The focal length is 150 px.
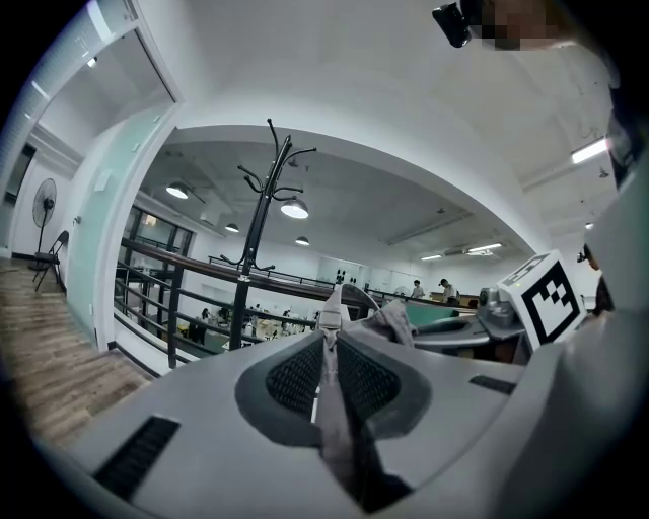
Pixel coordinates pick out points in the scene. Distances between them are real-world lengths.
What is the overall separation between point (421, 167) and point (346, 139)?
27.84 inches

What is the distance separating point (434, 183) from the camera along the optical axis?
125.3 cm

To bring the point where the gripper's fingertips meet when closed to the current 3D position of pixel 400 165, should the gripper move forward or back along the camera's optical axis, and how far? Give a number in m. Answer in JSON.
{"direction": "forward", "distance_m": 1.071}

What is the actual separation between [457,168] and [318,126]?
149.4cm

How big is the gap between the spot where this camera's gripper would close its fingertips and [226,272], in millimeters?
1002

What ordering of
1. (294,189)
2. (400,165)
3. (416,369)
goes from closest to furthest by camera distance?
1. (416,369)
2. (294,189)
3. (400,165)

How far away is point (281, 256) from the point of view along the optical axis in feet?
19.555

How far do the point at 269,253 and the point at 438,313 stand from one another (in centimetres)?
587.3

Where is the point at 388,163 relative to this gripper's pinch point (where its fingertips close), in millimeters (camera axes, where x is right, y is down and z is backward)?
(551, -906, -1082)

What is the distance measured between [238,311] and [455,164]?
225.2cm

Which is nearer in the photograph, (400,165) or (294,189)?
(294,189)

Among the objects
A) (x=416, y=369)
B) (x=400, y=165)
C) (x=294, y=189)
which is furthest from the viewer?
(x=400, y=165)

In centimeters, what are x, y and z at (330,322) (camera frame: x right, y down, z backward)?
(0.3, 5.3, -11.9)

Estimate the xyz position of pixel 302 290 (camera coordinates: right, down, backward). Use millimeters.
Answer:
(-148, 199, -928)

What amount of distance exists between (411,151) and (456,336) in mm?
1599

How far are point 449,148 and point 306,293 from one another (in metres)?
2.109

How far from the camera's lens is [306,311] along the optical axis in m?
6.011

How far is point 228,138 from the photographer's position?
1.091m

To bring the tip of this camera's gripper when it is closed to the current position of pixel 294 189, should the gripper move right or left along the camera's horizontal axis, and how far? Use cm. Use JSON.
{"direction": "left", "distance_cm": 18.3}

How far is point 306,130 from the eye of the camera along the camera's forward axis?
1015 millimetres

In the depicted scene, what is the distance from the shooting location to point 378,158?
1.168 metres

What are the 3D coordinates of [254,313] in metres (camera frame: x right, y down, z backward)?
(-0.459, 0.352, -0.885)

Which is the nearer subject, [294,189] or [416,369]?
[416,369]

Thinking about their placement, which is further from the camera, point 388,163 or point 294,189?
point 388,163

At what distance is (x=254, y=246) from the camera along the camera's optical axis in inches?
24.05

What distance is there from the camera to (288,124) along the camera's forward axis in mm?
1002

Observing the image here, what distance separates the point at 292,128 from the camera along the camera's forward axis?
1.002m
